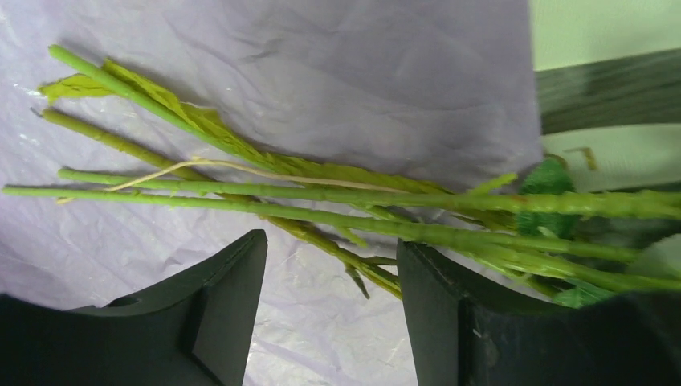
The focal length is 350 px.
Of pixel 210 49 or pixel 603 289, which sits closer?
pixel 603 289

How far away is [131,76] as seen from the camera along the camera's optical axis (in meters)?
0.136

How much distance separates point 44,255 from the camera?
0.879 ft

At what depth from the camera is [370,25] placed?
3.82 inches

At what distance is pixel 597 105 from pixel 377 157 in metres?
0.065

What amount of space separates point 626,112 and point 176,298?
0.419 feet

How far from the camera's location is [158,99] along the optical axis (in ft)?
0.452

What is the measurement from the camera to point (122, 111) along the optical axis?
0.504 ft

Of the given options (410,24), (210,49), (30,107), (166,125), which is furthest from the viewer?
(30,107)

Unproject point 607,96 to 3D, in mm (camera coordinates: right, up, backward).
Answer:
(76, 28, -96)

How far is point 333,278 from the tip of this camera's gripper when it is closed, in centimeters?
3.0

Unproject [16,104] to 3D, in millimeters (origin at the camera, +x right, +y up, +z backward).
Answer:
(-161, 46, -173)

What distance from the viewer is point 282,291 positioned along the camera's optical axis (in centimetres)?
19.1

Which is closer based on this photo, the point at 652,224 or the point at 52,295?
the point at 652,224

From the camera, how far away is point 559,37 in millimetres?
92

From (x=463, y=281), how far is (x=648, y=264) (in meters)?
0.057

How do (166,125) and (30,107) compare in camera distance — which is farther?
(30,107)

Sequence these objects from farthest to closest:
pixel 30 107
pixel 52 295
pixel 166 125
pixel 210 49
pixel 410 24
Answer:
1. pixel 52 295
2. pixel 30 107
3. pixel 166 125
4. pixel 210 49
5. pixel 410 24

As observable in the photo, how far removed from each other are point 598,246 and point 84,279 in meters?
0.326

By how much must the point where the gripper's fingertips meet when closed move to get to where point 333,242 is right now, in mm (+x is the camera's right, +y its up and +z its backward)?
(2, -2, -4)

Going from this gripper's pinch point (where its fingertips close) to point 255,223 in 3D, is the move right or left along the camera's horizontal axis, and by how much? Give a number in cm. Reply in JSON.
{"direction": "left", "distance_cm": 3.5}

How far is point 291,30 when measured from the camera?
0.343ft

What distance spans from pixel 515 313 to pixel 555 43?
7.5 centimetres

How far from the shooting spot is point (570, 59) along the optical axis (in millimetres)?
94

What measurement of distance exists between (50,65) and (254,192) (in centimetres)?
10.7

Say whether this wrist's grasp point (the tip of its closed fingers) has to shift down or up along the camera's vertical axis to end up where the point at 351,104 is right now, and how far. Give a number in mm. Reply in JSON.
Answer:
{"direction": "up", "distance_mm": 48}

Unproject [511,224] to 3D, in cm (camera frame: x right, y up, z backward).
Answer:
(5.9, -0.9, -11.6)
